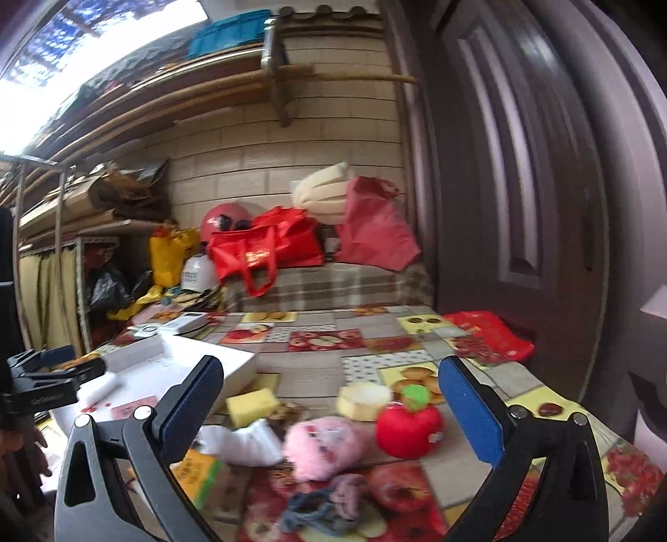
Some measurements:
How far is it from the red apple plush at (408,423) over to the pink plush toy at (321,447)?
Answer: It's about 3.2 in.
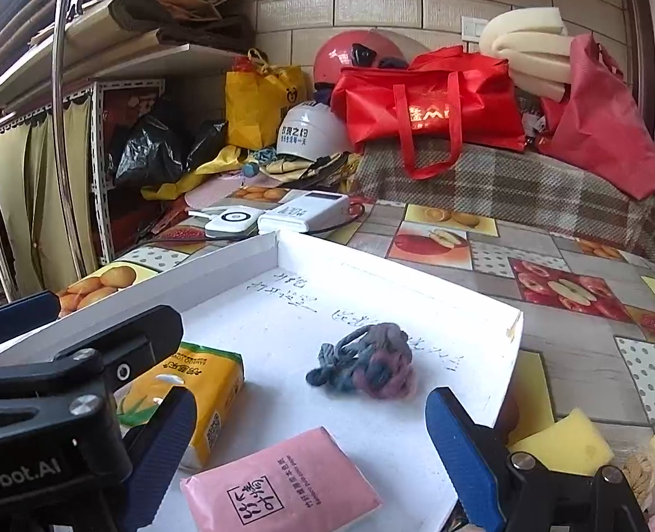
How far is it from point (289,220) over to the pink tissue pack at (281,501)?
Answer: It's about 12.5 in.
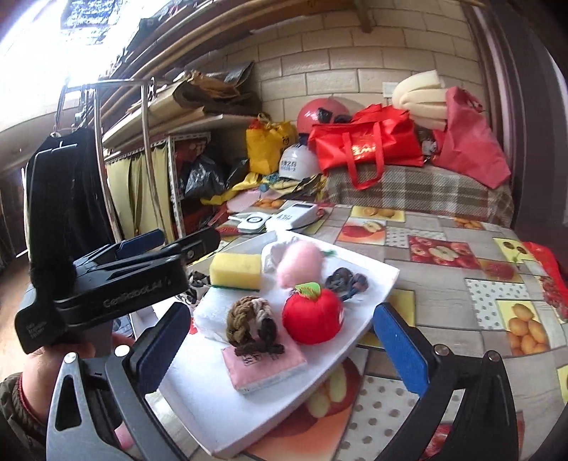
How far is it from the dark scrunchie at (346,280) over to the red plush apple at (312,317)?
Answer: It's about 3.8 in.
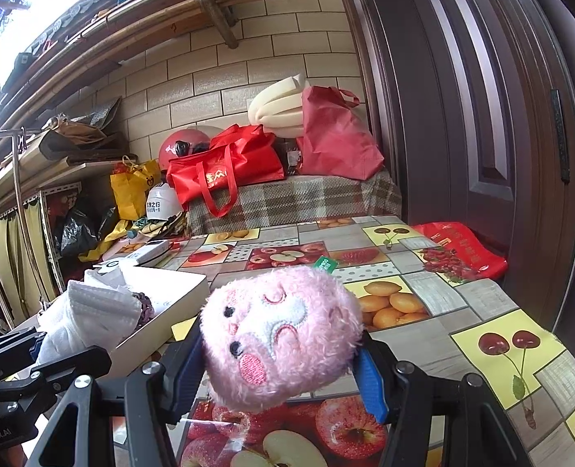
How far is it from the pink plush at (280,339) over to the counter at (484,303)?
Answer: It's about 12.2 in.
